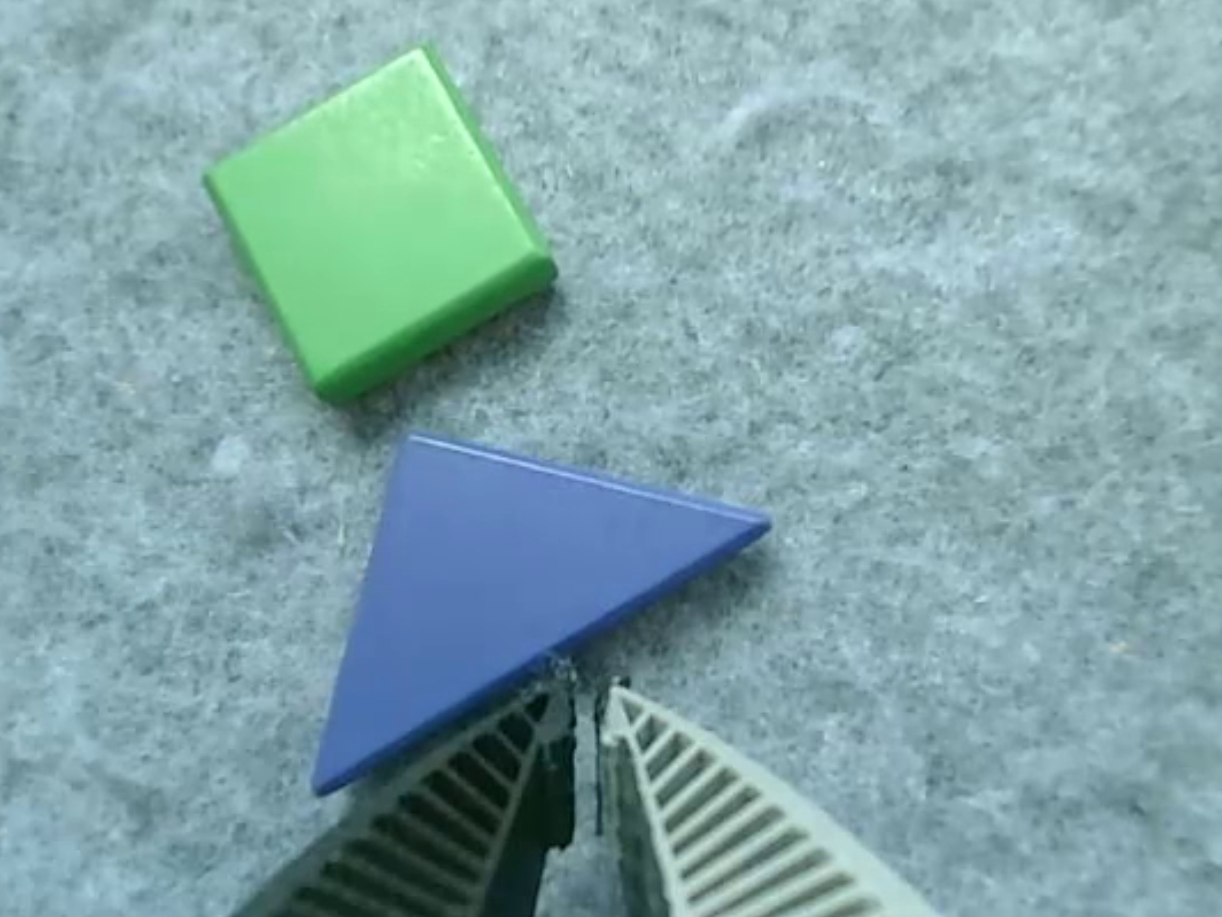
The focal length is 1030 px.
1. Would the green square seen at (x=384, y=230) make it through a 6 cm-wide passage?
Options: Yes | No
Yes
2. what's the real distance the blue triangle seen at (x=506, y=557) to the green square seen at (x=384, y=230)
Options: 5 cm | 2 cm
5 cm
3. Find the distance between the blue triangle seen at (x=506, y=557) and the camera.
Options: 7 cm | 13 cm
13 cm
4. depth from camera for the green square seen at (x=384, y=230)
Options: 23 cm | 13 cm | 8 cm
13 cm
